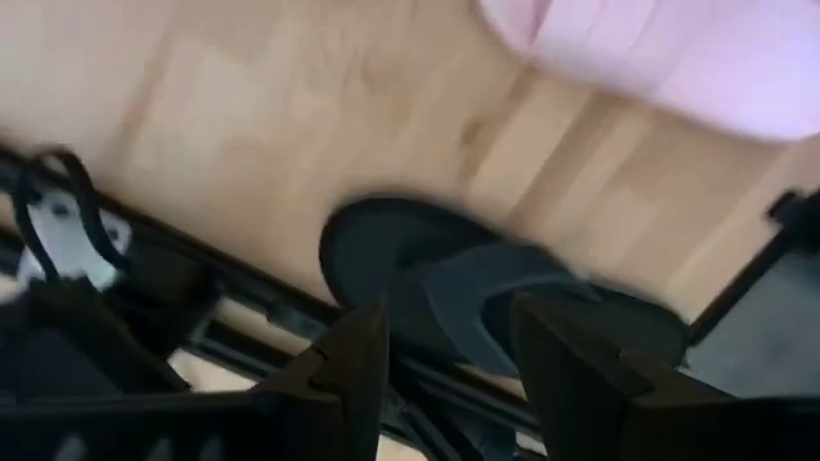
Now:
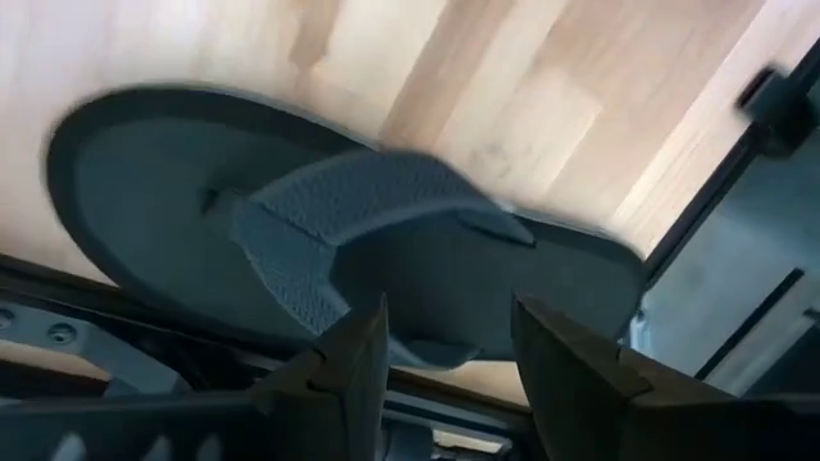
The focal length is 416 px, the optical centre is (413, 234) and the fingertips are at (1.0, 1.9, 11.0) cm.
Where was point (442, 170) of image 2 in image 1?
[543, 257]
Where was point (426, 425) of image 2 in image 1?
[509, 427]
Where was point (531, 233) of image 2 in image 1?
[600, 297]
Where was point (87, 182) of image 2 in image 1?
[340, 251]
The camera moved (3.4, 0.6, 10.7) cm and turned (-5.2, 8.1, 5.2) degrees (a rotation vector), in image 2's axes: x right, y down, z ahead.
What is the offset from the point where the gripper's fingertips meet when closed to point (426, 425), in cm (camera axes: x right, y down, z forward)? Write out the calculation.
Same point in image 1: (509, 427)
Lens distortion: small
With the camera's turn undone = (509, 427) rotated by (5.2, -8.1, -5.2) degrees = (461, 373)
Parallax in y = 373 - 425 = -52 px
Pixels from centre = 373 - 234 = 139 px
Depth = (focal length * move down - pixels from centre * move ahead) / parallax = (416 * 0.6 - 139 * 10.7) / (-52) = (249.6 - 1487.3) / (-52) = -1237.7 / (-52) = 23.8 cm
Right of the camera = (x - centre x) * depth / focal length = (426 - 413) * 23.8 / 416 = 0.7 cm
Down from the camera = (y - centre y) * depth / focal length = (425 - 234) * 23.8 / 416 = 10.9 cm
Offset = (right, down, depth) - fingertips = (0.7, 10.9, 23.8) - (1.0, 1.9, 11.0) = (-0.3, 9.0, 12.8) cm
Is that point where the fingertips would close? no
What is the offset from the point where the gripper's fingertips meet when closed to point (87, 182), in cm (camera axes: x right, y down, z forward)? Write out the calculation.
Same point in image 1: (340, 251)
Lens distortion: small
With the camera's turn undone = (340, 251) rotated by (5.2, -8.1, -5.2) degrees = (278, 223)
Parallax in x = 278 - 87 = 191 px
Pixels from centre = 278 - 413 = -135 px
Depth = (focal length * move right - pixels from centre * move ahead) / parallax = (416 * 3.4 - (-135) * 10.7) / 191 = (1414.4 - (-1444.5)) / 191 = 2858.9 / 191 = 15.0 cm
Right of the camera = (x - centre x) * depth / focal length = (87 - 413) * 15.0 / 416 = -11.8 cm
Down from the camera = (y - centre y) * depth / focal length = (182 - 234) * 15.0 / 416 = -1.9 cm
Offset = (right, down, depth) - fingertips = (-11.8, -1.9, 15.0) - (1.0, 1.9, 11.0) = (-12.8, -3.8, 4.0) cm
Is that point where the fingertips would close? no
